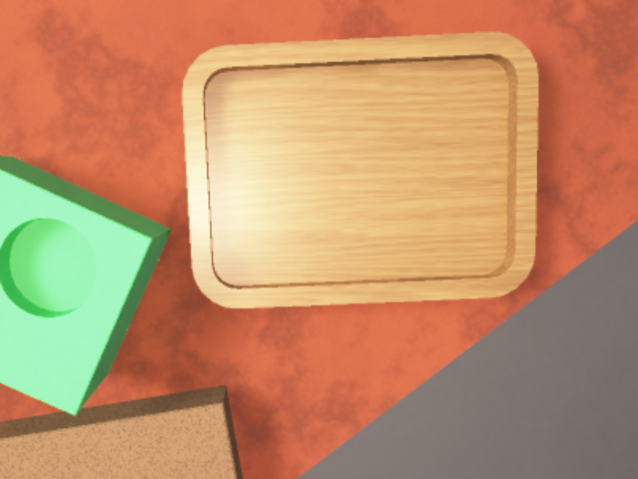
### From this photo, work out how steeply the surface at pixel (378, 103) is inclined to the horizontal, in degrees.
roughly 0 deg

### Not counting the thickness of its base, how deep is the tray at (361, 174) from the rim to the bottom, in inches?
roughly 0.4 inches

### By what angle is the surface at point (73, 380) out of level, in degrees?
roughly 0 deg

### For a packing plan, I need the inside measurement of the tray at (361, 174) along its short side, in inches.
roughly 3.5 inches

